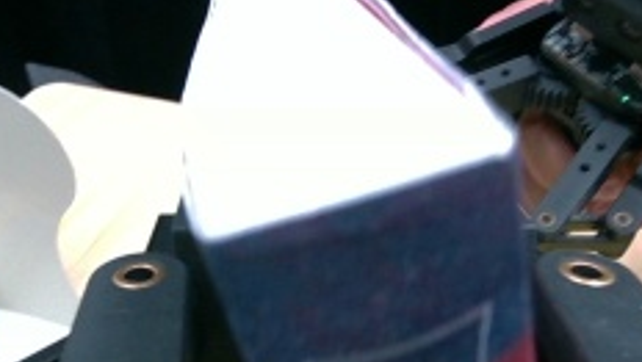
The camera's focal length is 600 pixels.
Depth of point (172, 59) from the viewer (cm)? No need to be exact. About 129 cm.
Which of these is closer to the viewer: point (161, 357) or point (65, 233)? Point (161, 357).
What is the depth value of point (114, 164) (cm)? No need to be exact. About 49 cm.
Estimate the distance between the camera and point (153, 26). In cm, please. No need to be exact. About 125 cm.
Find out if point (78, 12) is farther than 81 cm from the camera
Answer yes or no. Yes.
Determine whether point (142, 338) is located at a distance greater than 11 cm from the camera. Answer yes or no. No.
